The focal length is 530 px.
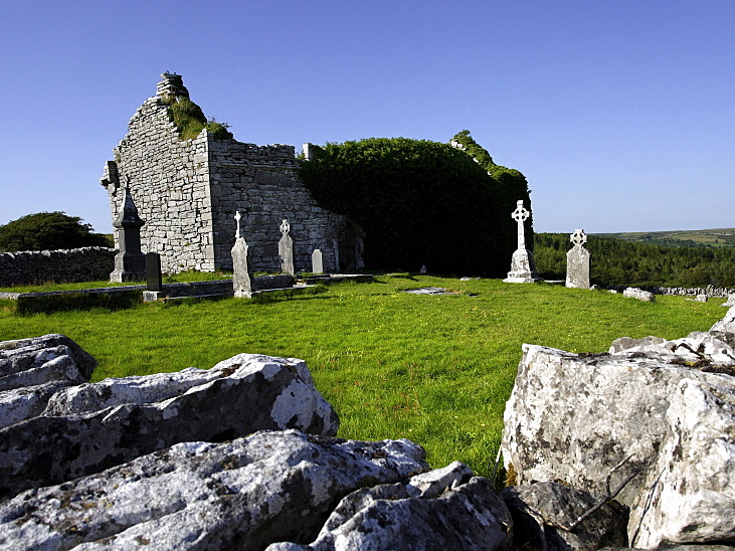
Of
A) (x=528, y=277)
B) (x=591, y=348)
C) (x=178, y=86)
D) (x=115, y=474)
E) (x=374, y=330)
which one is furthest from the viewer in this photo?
(x=178, y=86)

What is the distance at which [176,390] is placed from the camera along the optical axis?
2742 millimetres

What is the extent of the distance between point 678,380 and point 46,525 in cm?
276

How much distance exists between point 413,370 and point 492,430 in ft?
7.96

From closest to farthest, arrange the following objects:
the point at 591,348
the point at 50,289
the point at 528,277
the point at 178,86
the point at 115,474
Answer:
the point at 115,474 < the point at 591,348 < the point at 50,289 < the point at 528,277 < the point at 178,86

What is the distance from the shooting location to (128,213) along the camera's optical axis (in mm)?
18078

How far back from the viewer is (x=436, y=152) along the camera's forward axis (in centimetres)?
2775

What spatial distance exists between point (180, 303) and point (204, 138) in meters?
10.7

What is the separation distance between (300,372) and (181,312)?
1036cm

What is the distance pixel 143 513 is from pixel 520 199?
31.0m

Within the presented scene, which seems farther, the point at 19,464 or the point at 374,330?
the point at 374,330

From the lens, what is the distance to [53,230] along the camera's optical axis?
31241mm

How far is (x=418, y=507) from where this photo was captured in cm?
199

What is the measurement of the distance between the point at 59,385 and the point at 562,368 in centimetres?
262

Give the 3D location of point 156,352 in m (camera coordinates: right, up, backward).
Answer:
(-3.28, -1.21, -8.36)

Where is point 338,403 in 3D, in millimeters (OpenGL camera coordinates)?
(-297, -1327, -5436)

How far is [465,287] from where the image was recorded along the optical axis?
17831 millimetres

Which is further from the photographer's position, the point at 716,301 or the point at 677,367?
the point at 716,301

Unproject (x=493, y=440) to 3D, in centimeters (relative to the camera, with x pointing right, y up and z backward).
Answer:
(102, -134, -419)

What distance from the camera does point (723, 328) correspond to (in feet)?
11.5

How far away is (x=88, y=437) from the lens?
225 centimetres

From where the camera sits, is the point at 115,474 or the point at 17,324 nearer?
the point at 115,474

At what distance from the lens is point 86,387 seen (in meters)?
2.56
